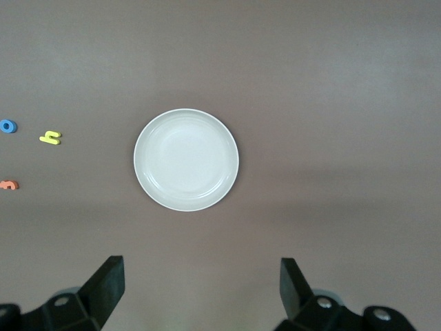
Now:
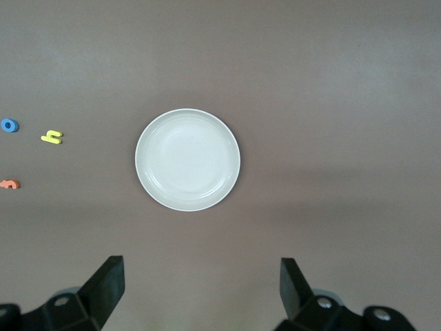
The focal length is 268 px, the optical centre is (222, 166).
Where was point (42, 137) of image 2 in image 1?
[40, 138]
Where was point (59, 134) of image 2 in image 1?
[58, 134]
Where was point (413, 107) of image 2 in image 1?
[412, 106]
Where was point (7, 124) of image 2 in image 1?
[5, 125]
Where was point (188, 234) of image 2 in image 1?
[187, 234]
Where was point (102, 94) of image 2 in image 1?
[100, 94]
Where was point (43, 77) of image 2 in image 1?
[41, 78]
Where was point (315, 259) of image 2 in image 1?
[314, 259]
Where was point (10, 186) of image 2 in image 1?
[9, 187]
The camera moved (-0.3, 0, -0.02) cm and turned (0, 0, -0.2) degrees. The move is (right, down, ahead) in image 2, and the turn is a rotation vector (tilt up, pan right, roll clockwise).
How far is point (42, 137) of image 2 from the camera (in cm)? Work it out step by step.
Same point in image 1: (40, 138)
Lens distortion: small
Corrected for the turn = (40, 138) rotated by (0, 0, 0.2) degrees = (40, 137)
Parallax in x = 40 - 42 = -2 px, too small to triangulate
Depth by eye ≈ 50.7 cm
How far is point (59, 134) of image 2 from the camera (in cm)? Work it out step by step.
Same point in image 1: (58, 134)
Lens distortion: small
Corrected for the turn = (58, 134) rotated by (0, 0, 0.2) degrees = (58, 133)
Parallax in x = 58 - 59 = -1 px, too small to triangulate
Depth by eye ≈ 50.6 cm
